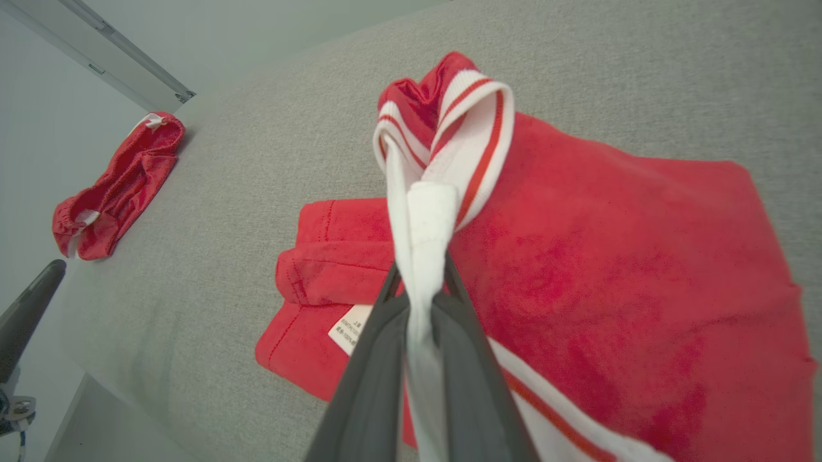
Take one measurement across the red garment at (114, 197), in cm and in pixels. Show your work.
Physical span: about 22.9 cm
Endpoints: (61, 253), (183, 128)
Span in the image = sqrt((183 - 61)^2 + (253 - 128)^2) = 175 px
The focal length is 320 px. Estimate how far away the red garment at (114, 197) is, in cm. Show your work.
Distance from the camera = focal length * physical span / span in the image = 320 * 22.9 / 175 = 41.9 cm
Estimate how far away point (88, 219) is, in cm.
39.2
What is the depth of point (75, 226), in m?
0.378
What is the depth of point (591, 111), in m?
0.193
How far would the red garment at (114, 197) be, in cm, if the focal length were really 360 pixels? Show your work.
Distance from the camera = focal length * physical span / span in the image = 360 * 22.9 / 175 = 47.1 cm
